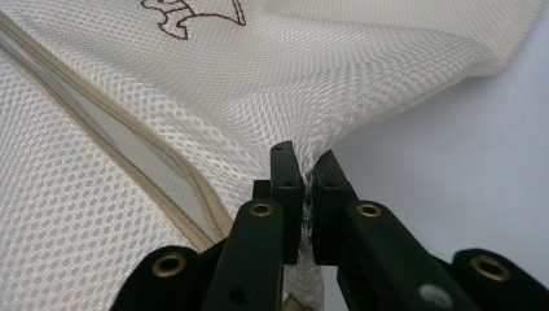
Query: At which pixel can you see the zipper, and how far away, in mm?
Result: <97, 110>, 159 millimeters
